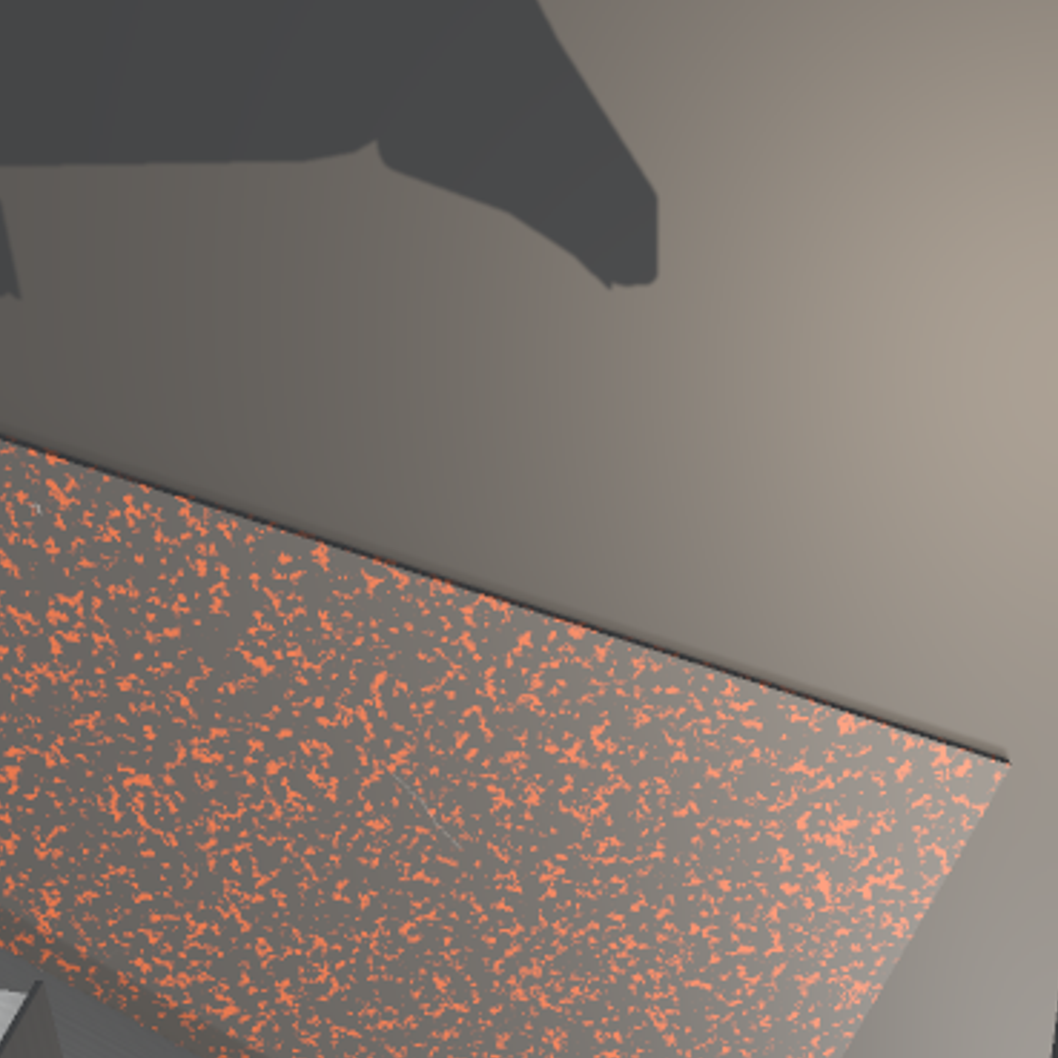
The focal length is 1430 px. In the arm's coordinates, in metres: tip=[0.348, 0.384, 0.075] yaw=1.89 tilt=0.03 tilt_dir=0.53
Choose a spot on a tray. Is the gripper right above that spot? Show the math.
Tray: at (110, 1056)
Going straight down, the gripper lands at: (602, 475)
Gap right in the image ≈ -0.095 m
Gap up in the image ≈ -0.110 m
Image right, in the arm's axes = (cos(yaw), sin(yaw)) = (cos(1.89), sin(1.89)) = (-0.314, 0.949)
Image up, in the arm's axes = (-sin(yaw), cos(yaw)) = (-0.949, -0.314)
Move = gap right * image right + gap up * image up = -0.095 * (-0.314, 0.949) + (-0.110) * (-0.949, -0.314) = (0.134, -0.056) m
Goal = tip + move = (0.348, 0.384) + (0.134, -0.056) = (0.482, 0.328) m
Length of the move = sqrt(0.134^2 + (-0.056)^2) = 0.145 m
Lined up (within 0.02 m)? 0.145 >= 0.02, so no
